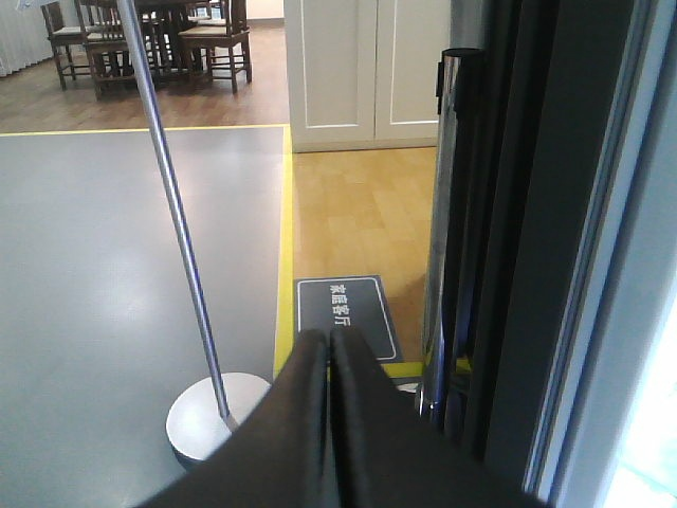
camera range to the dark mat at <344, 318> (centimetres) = 163.2
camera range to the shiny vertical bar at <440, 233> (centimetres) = 96.9
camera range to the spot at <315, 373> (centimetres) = 9.4
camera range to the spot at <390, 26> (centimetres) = 273.9
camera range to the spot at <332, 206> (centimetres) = 236.2
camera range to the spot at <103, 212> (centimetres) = 234.0
